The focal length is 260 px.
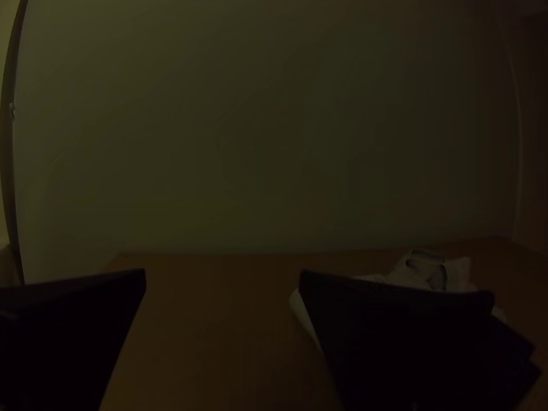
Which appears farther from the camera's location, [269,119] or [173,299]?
[269,119]

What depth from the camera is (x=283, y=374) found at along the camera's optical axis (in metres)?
0.231

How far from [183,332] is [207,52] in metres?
0.547

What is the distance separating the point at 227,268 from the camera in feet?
1.587

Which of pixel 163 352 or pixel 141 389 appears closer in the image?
pixel 141 389

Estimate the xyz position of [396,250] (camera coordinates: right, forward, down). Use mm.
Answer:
(315, 607, 110)

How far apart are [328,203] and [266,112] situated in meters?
0.250

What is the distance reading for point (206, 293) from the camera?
38.3 cm

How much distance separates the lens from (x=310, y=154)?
582 millimetres

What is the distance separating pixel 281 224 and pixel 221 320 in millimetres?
315

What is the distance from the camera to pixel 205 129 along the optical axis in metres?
0.535

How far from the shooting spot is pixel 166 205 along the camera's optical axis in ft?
1.808

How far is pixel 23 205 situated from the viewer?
18.82 inches

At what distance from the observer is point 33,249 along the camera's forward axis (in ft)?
1.653

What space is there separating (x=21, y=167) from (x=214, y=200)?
55.9cm

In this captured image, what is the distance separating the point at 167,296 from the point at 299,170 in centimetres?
38.0

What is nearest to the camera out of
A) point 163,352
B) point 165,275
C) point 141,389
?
point 141,389

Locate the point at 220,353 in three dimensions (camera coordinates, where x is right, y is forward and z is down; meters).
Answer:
(-0.053, 0.254, 0.164)

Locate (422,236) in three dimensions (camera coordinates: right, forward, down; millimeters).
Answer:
(438, 679, 86)

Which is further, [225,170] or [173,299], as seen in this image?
[225,170]

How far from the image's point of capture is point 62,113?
0.463 metres

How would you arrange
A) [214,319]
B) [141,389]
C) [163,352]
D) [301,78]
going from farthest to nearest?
[301,78]
[214,319]
[163,352]
[141,389]

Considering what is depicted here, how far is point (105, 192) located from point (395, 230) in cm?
73.8
